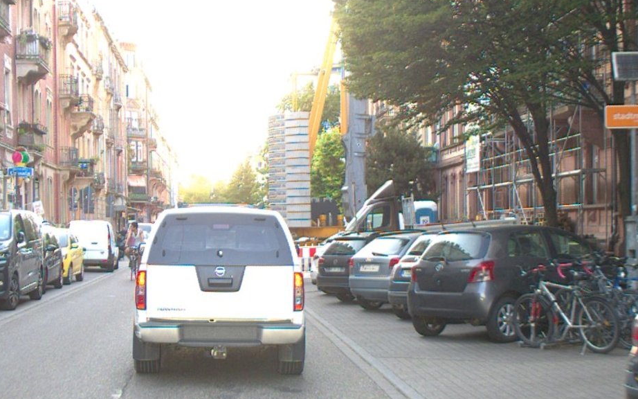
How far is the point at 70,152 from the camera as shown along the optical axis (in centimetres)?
5671

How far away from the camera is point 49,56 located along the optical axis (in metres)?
47.4

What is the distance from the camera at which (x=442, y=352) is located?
13753 mm

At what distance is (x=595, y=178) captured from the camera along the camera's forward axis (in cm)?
3647

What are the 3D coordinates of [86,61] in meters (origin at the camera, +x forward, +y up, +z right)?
(70.58, 8.32, -14.81)

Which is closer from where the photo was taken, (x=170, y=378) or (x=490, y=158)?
(x=170, y=378)

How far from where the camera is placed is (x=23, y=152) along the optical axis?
41635 millimetres

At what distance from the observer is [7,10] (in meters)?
37.8

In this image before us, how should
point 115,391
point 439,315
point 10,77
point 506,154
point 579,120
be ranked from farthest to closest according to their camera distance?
point 506,154
point 10,77
point 579,120
point 439,315
point 115,391

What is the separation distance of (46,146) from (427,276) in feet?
111

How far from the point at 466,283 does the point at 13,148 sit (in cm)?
3143

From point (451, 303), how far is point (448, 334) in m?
0.80

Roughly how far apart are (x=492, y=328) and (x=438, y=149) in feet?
148

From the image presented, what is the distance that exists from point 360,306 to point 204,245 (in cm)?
978

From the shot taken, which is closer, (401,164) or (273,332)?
(273,332)

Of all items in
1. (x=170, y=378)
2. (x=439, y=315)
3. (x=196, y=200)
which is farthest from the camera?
(x=439, y=315)

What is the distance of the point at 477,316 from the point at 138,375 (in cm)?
536

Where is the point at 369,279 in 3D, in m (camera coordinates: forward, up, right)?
(21.01, -1.43, 0.94)

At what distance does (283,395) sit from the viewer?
34.5 ft

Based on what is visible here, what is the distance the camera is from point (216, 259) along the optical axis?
11.1m

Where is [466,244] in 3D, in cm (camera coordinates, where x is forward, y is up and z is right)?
(1555, -60, 202)

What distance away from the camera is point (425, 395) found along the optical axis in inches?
417

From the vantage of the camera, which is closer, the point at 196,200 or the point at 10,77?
the point at 196,200
